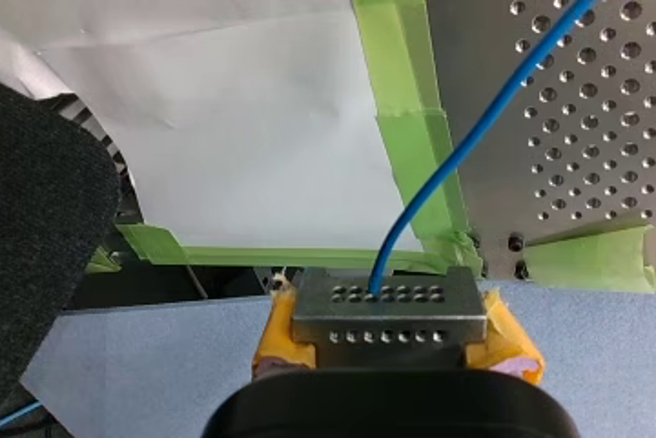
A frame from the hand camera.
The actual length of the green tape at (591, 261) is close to 74 mm.
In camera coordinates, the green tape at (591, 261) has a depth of 369 mm.
